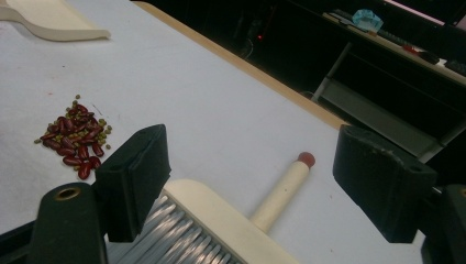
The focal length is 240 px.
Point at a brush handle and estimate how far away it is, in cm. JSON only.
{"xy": [273, 206], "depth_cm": 23.6}
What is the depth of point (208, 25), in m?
1.51
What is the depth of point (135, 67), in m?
0.36
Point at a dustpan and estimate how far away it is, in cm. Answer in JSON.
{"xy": [54, 21], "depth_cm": 38.5}
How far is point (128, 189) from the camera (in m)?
0.07
